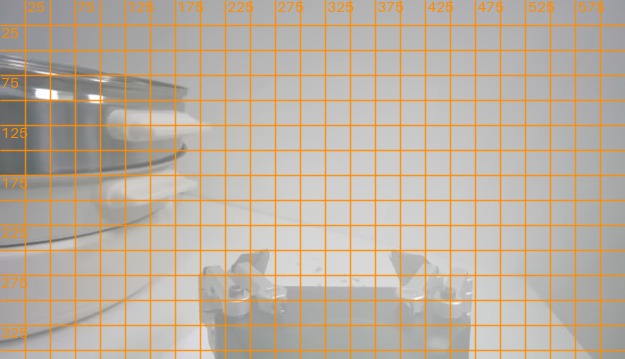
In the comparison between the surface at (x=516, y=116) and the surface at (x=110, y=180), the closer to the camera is the surface at (x=110, y=180).
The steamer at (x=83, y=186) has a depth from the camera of twenty-six centimetres.
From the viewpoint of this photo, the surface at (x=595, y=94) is forty-five centimetres away.
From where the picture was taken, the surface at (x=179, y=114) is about thirty-one centimetres away.
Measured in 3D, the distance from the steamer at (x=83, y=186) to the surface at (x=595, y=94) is sixty-three centimetres.
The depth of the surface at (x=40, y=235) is twenty-five centimetres.
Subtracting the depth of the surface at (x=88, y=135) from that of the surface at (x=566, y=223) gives twenty-five centimetres.
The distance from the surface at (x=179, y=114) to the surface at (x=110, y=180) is nine centimetres.
